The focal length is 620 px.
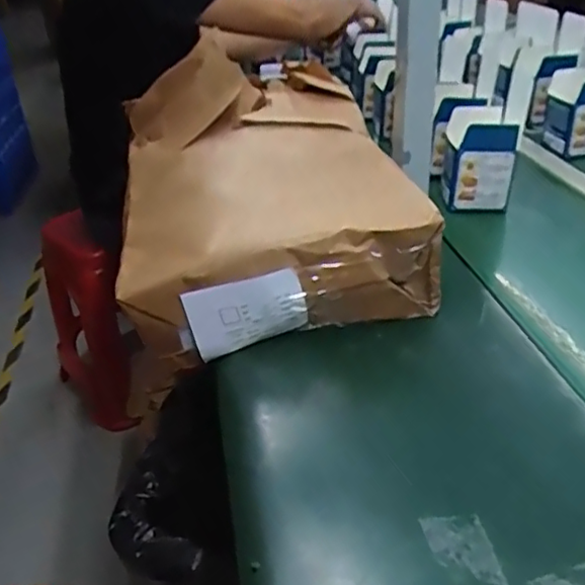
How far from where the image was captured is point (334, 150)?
2.311 ft

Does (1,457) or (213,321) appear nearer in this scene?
(213,321)

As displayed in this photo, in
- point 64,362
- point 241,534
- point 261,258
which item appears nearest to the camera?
point 241,534

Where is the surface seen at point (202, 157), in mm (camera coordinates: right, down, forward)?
(-108, -162, 744)

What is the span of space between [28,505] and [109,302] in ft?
1.648

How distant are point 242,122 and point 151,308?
0.322 meters

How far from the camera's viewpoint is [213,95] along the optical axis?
0.824m

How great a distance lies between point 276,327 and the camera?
0.614 meters

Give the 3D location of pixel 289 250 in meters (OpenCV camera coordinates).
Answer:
(-0.002, -0.039, 0.574)

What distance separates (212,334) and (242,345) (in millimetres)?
34

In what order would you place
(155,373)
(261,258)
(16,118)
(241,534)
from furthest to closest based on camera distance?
(16,118), (155,373), (261,258), (241,534)

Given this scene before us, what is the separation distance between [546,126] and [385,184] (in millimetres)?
521

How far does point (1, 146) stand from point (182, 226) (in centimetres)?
189.8

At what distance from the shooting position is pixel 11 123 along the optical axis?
2.055 m

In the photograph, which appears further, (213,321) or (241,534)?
(213,321)

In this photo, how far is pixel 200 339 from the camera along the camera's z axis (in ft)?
1.967

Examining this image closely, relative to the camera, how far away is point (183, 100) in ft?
2.743

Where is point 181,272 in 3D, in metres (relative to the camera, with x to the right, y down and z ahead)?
(-0.106, -0.019, 0.591)

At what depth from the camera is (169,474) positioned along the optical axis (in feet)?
2.493

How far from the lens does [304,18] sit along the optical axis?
107.4 cm

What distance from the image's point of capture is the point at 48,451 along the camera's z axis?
134.9cm

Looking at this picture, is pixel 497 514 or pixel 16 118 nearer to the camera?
pixel 497 514

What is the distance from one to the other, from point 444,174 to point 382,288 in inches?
13.04
